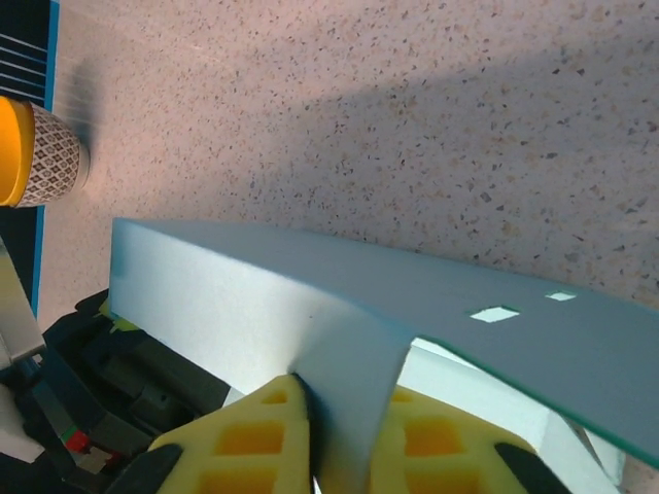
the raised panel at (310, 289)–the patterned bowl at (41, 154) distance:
0.440 metres
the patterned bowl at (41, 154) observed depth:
0.401 metres
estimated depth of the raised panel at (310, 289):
0.084 metres
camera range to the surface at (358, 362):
0.073 metres
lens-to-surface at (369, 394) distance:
0.071 metres
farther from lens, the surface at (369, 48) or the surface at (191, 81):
The surface at (191, 81)
